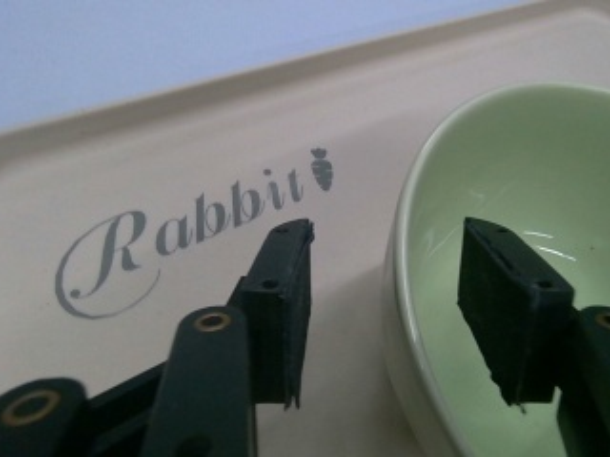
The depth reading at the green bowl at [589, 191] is five inches.
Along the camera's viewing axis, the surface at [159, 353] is five inches out.
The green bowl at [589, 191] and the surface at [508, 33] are six inches apart.
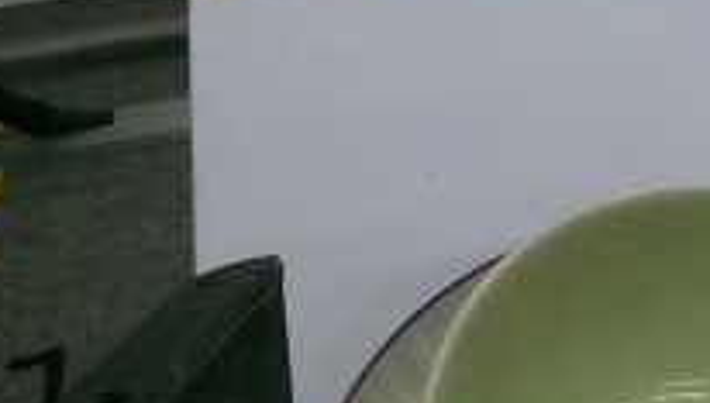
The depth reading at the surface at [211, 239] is ten inches.
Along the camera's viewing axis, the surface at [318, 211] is ten inches out.
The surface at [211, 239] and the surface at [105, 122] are forty-six inches apart.
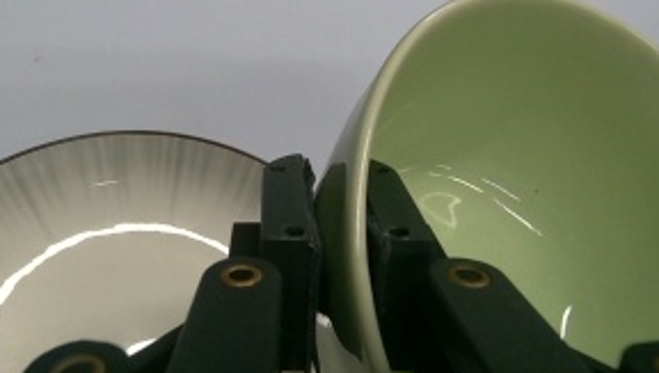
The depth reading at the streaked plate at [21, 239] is seven inches.
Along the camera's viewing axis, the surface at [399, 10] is thirteen inches out.
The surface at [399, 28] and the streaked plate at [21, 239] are ten inches apart.
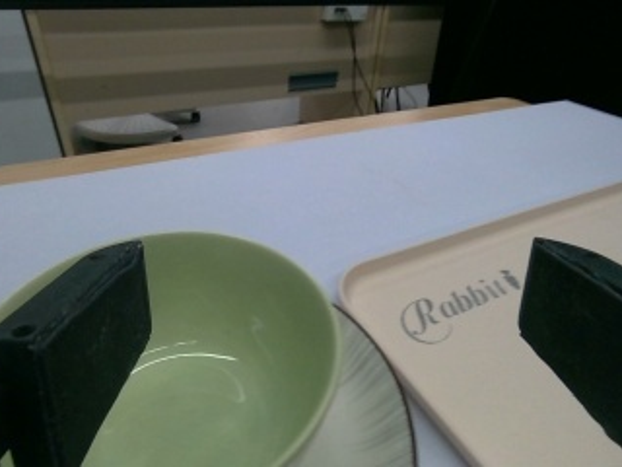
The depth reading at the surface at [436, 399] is eight inches.
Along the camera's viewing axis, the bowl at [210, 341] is eight inches out.
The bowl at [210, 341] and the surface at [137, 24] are forty-nine inches apart.
